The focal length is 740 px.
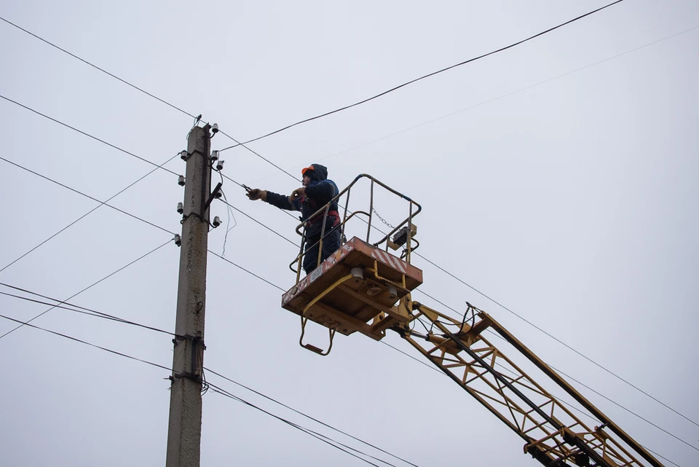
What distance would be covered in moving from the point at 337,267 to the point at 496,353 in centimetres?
501

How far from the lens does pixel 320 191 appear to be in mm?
9227

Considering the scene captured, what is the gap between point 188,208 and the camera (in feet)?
27.9

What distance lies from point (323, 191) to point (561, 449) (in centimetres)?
695

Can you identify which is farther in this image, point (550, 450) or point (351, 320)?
point (550, 450)

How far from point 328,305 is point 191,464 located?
9.10ft

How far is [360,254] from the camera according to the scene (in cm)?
817

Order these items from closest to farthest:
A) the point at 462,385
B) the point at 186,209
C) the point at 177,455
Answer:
the point at 177,455, the point at 186,209, the point at 462,385

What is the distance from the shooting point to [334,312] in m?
9.00

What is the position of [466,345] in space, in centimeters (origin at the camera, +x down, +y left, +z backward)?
(183, -191, -1209)

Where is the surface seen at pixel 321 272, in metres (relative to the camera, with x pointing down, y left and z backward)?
(0.44, 0.32, -8.52)

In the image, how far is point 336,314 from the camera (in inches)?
355

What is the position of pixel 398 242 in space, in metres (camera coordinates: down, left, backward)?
(0.11, -0.63, -9.45)

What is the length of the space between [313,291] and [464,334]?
412cm

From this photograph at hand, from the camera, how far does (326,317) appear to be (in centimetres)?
909

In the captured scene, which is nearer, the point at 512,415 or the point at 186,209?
the point at 186,209

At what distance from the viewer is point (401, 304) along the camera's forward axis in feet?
30.0

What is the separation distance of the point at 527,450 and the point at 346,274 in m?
6.37

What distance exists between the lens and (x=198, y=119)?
9289 millimetres

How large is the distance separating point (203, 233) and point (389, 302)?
2.30m

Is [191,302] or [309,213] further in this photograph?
[309,213]

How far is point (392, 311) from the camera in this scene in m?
8.88

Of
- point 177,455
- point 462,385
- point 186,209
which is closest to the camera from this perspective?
point 177,455
